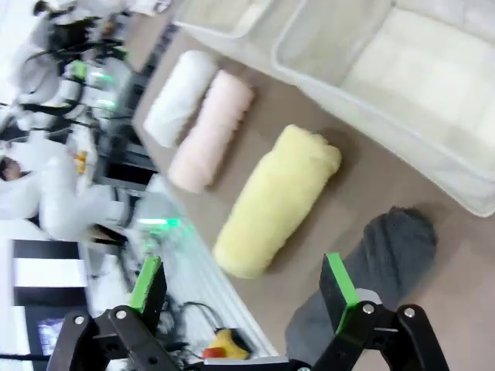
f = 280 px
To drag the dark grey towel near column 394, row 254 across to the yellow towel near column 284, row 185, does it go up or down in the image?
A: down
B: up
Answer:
B
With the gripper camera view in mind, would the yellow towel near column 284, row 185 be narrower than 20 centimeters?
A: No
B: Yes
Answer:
B
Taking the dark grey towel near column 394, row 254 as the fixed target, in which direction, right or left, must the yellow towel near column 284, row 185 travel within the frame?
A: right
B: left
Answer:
A
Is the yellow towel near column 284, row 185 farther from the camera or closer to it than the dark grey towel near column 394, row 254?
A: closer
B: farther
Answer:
B
